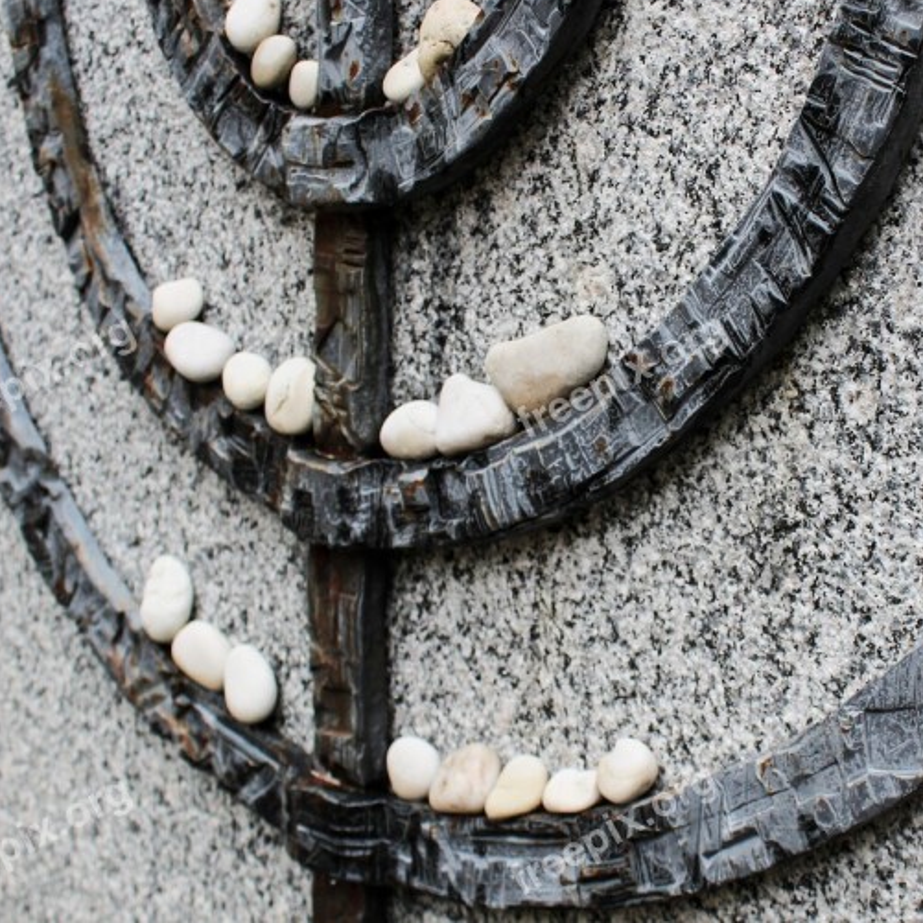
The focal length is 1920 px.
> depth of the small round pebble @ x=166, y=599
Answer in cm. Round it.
88cm
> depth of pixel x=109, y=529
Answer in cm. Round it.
92cm
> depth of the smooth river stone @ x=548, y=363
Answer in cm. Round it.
75cm
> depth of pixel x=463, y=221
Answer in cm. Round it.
79cm
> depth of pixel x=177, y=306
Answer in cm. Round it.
86cm
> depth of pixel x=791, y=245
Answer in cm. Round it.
68cm
